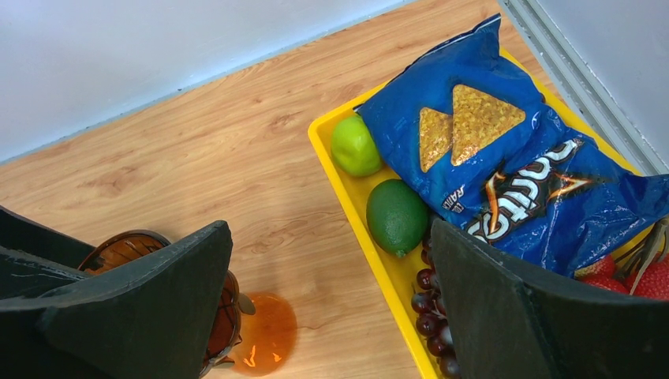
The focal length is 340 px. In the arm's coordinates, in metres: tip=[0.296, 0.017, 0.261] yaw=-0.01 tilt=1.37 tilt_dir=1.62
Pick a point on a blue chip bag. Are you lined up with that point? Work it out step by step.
Blue chip bag: at (537, 195)
Where the gripper would land if it went straight down: (387, 300)
Gap right in the picture ≈ 0.132 m
Gap up in the picture ≈ 0.067 m
Picture right, in the arm's axes = (cos(yaw), sin(yaw)) = (cos(-0.01), sin(-0.01)) = (1.000, -0.010)
Picture up, in the arm's axes = (-sin(yaw), cos(yaw)) = (0.010, 1.000)
Move = gap right × picture right + gap up × picture up = 0.132 × (1.000, -0.010) + 0.067 × (0.010, 1.000) = (0.133, 0.066) m
Goal = tip + move = (0.296, 0.017) + (0.133, 0.066) = (0.429, 0.083) m
Length of the move = √(0.133² + 0.066²) = 0.148 m
Lined up (within 0.02 m)? 0.148 ≥ 0.02, so no
